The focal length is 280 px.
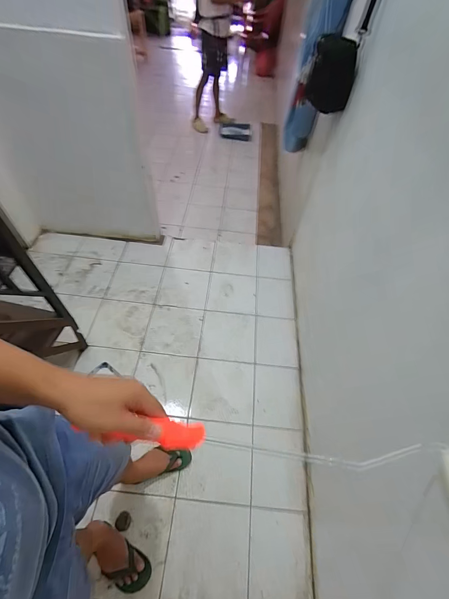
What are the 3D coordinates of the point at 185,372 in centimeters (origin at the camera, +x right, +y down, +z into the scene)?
(-19.6, 36.0, 138.3)

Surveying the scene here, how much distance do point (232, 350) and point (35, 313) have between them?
907 millimetres

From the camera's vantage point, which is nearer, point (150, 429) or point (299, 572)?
point (150, 429)

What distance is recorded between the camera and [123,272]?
1.671m

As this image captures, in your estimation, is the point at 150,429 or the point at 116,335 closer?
the point at 150,429

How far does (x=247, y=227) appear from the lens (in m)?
2.121

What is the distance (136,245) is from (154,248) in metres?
0.116

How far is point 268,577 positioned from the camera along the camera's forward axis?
938 mm

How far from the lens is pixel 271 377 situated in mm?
1381

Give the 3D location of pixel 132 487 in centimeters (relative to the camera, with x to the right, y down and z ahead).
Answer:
(-35.3, 72.1, 106.9)

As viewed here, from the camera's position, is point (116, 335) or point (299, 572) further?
point (116, 335)

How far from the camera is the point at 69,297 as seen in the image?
1.536 metres

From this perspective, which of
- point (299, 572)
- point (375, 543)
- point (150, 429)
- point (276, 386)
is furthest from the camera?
point (276, 386)

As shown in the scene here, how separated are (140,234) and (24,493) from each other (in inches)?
64.92

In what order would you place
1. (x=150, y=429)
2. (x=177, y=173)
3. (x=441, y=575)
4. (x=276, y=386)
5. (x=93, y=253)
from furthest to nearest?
1. (x=177, y=173)
2. (x=93, y=253)
3. (x=276, y=386)
4. (x=441, y=575)
5. (x=150, y=429)

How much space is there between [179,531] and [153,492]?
160mm

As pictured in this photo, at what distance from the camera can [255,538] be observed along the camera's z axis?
100.6cm

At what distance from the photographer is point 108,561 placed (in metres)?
0.923

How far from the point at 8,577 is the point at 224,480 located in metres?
0.977

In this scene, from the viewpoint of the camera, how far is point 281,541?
98.7 centimetres

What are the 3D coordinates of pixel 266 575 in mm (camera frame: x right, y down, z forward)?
(142, 931, 941)

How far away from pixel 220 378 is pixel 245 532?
1.950 feet

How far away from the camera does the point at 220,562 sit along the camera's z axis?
97.1 cm
